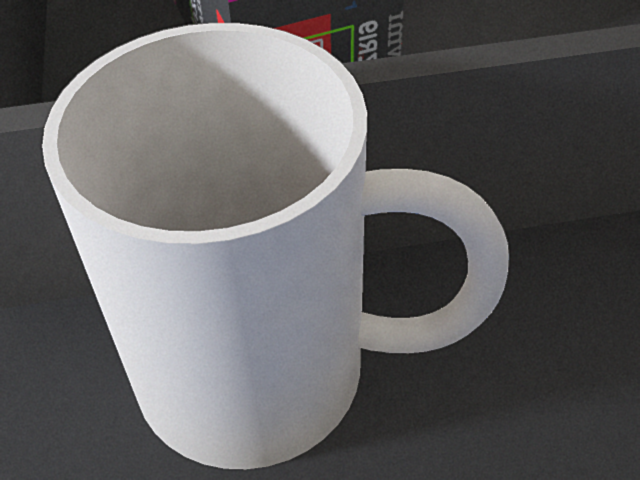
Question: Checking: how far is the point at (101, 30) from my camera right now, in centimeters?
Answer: It's roughly 36.8 cm from the lens.

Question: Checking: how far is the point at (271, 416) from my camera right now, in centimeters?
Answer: It's roughly 21.6 cm from the lens.

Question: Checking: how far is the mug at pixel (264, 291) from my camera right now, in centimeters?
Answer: It's roughly 17.5 cm from the lens.

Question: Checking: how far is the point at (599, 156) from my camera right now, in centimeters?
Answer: It's roughly 27.1 cm from the lens.

